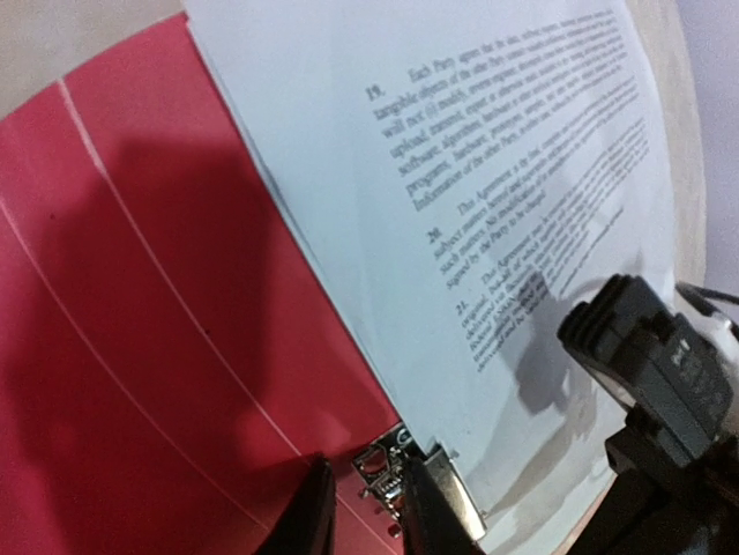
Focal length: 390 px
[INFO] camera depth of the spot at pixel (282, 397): 8.3 cm.
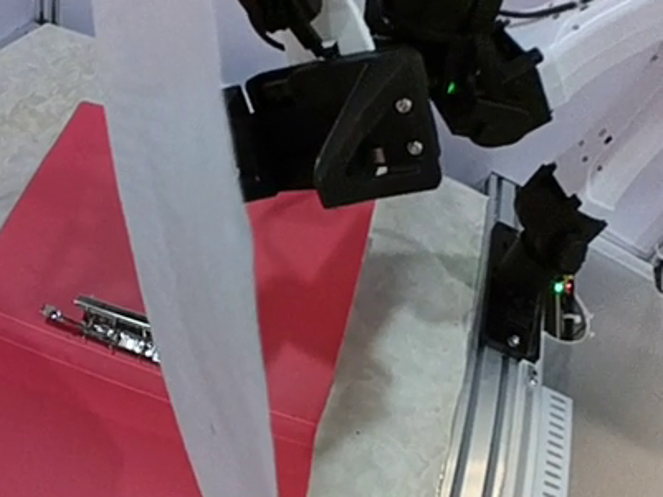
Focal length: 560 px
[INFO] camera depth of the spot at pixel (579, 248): 51.1 cm.
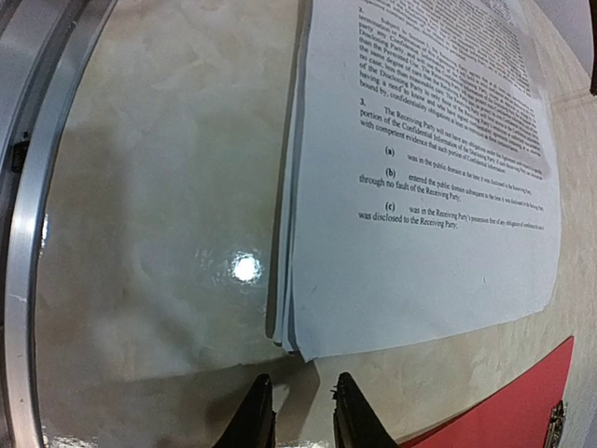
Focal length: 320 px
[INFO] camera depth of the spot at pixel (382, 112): 12.0 cm.
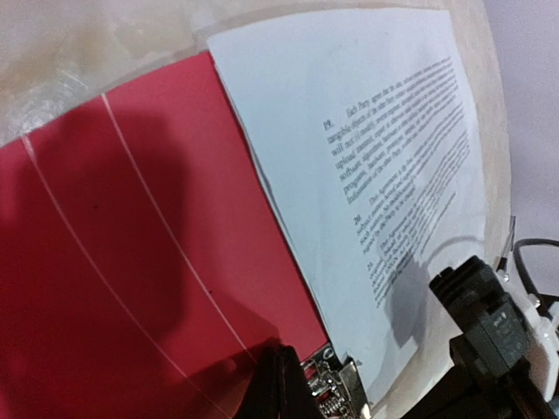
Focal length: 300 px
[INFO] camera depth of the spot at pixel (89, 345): 5.8 cm.
